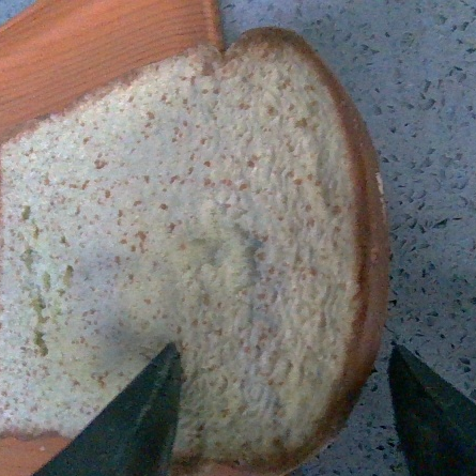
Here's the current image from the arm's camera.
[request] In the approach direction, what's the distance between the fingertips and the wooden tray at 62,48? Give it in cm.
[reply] 13.1 cm
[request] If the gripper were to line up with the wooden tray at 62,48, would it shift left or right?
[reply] Left
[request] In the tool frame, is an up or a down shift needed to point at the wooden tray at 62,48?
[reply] Up
